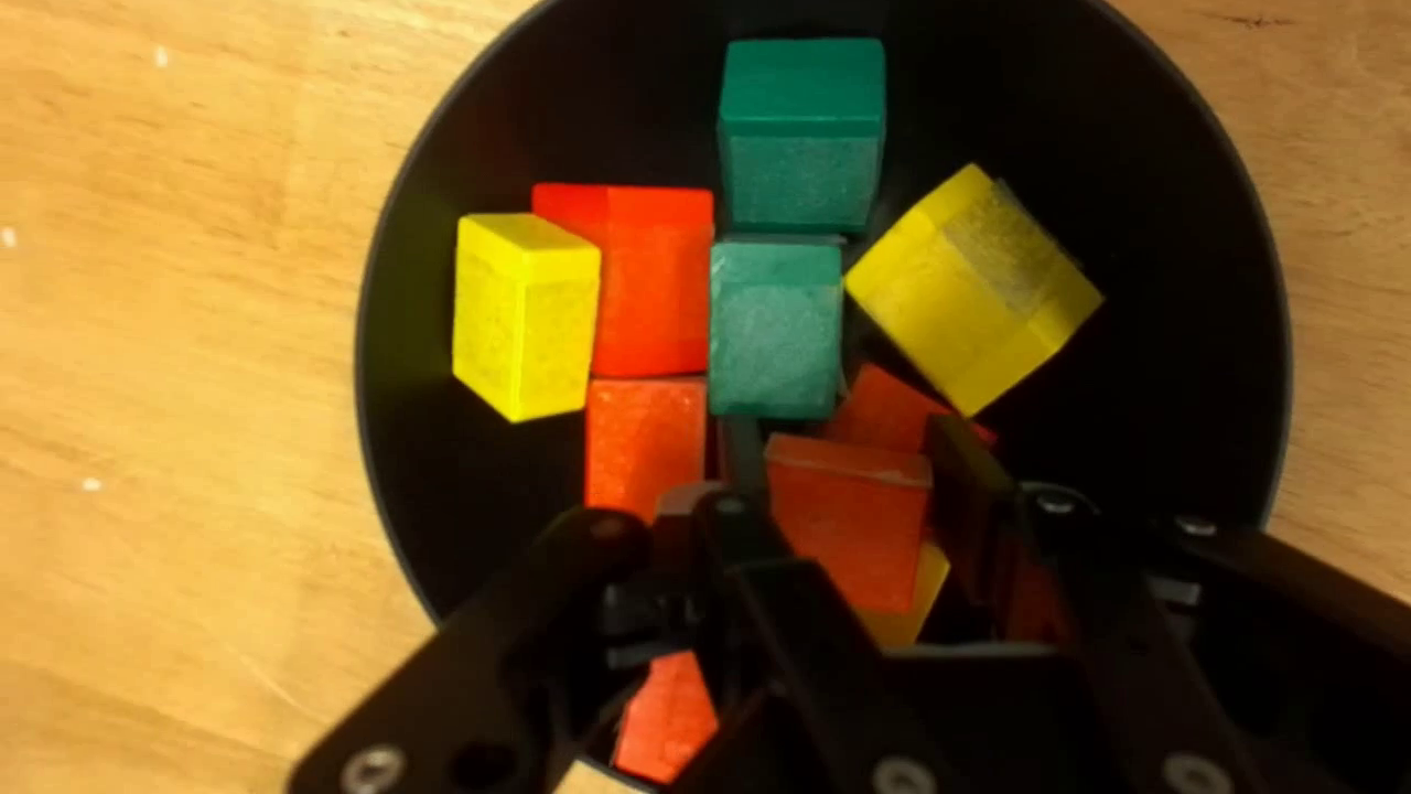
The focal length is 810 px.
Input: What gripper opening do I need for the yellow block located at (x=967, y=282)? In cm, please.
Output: 3.7 cm
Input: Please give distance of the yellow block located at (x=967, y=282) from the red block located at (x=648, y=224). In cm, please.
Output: 6.8 cm
